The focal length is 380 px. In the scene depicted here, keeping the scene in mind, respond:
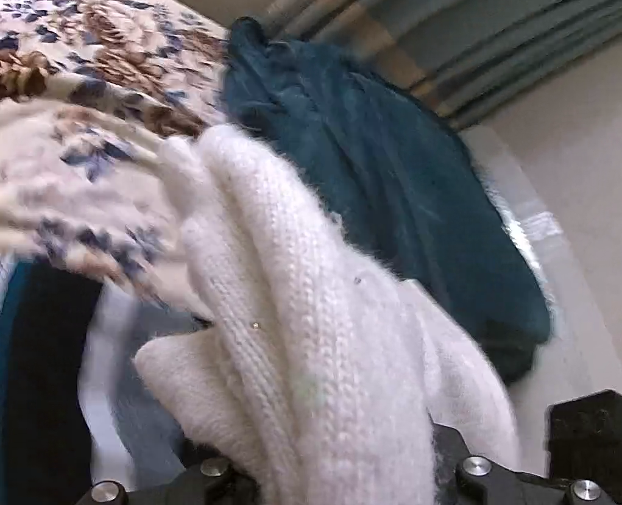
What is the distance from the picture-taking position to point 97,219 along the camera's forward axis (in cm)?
37.0

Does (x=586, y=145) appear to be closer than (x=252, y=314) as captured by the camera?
No

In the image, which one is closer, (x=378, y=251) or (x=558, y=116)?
(x=378, y=251)

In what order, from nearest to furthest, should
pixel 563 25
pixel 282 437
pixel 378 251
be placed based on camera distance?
pixel 282 437 → pixel 378 251 → pixel 563 25

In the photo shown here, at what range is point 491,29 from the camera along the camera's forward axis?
948 millimetres

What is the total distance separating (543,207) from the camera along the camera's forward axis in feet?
3.182

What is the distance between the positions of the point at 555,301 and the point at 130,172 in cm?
106.0

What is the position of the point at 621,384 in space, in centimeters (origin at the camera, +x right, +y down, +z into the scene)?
(82.4, 32.6, 68.7)

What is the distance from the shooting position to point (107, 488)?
0.201ft

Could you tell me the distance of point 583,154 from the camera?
0.928m

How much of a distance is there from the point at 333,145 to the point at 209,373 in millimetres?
557

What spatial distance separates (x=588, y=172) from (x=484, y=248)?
2.311ft

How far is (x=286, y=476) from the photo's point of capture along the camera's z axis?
0.210ft

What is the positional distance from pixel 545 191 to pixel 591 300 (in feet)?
1.230

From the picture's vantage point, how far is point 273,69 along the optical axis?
2.320ft

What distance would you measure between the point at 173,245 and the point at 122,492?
0.402 metres

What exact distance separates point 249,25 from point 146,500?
88.6cm

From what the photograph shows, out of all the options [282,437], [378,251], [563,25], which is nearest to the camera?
[282,437]

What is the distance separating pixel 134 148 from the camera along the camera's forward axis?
0.453m

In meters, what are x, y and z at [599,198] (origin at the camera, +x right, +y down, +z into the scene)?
(0.852, -0.191, 0.865)

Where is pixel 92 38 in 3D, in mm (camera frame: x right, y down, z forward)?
(-369, -368, 469)

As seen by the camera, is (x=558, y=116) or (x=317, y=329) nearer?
(x=317, y=329)

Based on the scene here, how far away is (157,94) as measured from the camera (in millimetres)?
530
